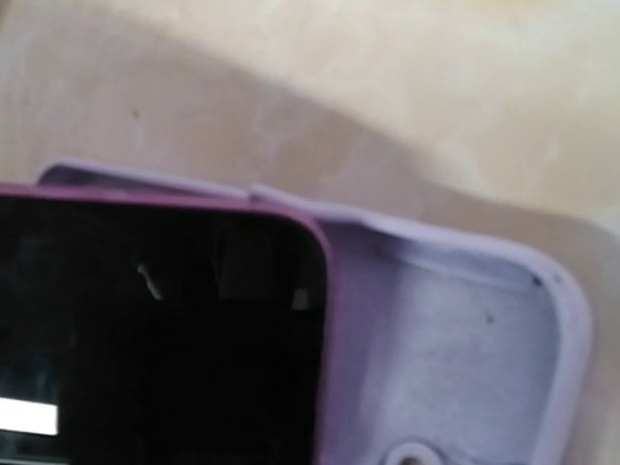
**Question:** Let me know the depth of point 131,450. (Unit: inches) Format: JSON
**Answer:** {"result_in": 4.8}

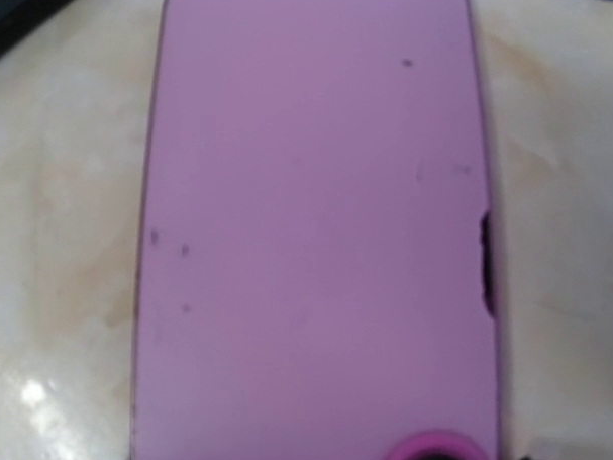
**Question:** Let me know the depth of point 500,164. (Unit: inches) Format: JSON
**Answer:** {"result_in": 4.2}

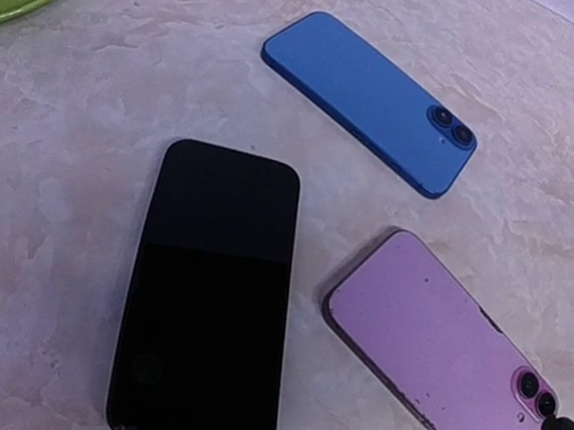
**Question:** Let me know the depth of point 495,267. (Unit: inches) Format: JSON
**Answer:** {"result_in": 10.4}

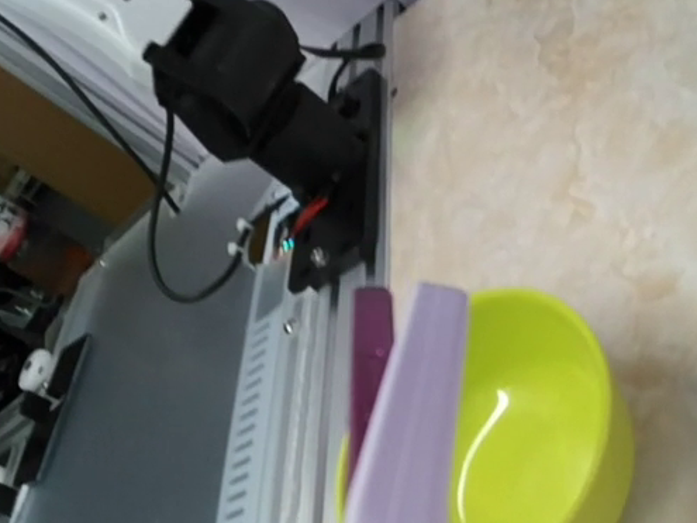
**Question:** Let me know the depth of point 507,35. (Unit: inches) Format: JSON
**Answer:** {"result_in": 17.6}

